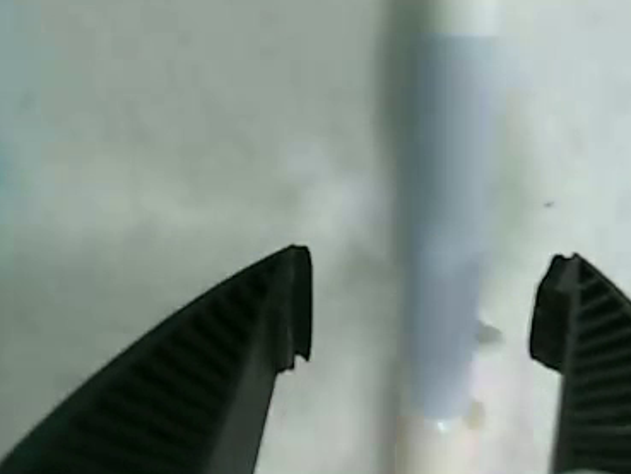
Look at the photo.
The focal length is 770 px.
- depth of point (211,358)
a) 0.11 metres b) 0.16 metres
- a)
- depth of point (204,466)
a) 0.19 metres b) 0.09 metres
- b)
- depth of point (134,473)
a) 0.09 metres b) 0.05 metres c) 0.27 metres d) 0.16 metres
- a)
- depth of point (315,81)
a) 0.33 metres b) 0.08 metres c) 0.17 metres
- c)
